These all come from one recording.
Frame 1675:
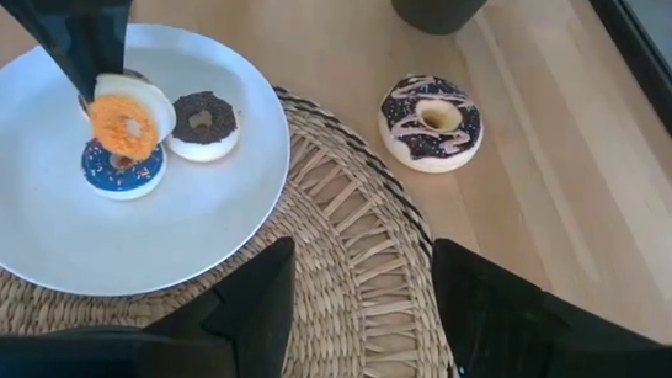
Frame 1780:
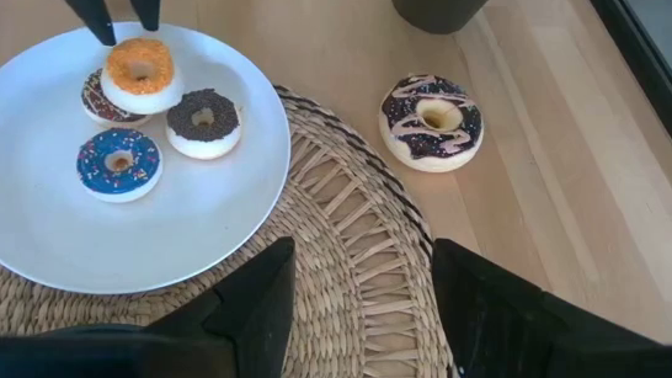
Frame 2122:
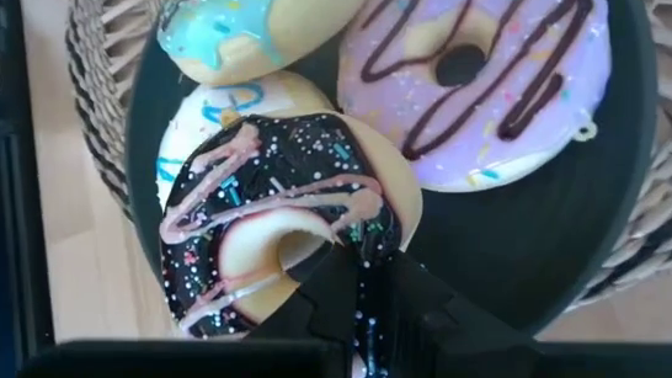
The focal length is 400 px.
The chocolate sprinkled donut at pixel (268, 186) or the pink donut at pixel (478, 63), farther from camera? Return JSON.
{"estimate": "pink donut"}
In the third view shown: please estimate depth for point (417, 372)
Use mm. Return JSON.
{"estimate_mm": 71}
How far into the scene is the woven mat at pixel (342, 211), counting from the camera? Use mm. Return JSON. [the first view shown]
{"estimate_mm": 285}
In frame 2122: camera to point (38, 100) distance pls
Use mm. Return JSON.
{"estimate_mm": 264}
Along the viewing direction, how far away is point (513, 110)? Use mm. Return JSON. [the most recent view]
{"estimate_mm": 115}
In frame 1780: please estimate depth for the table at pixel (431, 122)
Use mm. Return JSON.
{"estimate_mm": 309}
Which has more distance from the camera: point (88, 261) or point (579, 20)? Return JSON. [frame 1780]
{"estimate": "point (579, 20)"}
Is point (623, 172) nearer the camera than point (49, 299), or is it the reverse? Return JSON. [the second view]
{"estimate": "point (49, 299)"}
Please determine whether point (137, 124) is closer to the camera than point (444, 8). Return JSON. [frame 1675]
{"estimate": true}
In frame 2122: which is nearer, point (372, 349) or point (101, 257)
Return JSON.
{"estimate": "point (372, 349)"}
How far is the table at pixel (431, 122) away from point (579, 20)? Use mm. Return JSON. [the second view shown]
{"estimate_mm": 267}
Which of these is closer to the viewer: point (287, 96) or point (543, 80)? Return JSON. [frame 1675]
{"estimate": "point (287, 96)"}
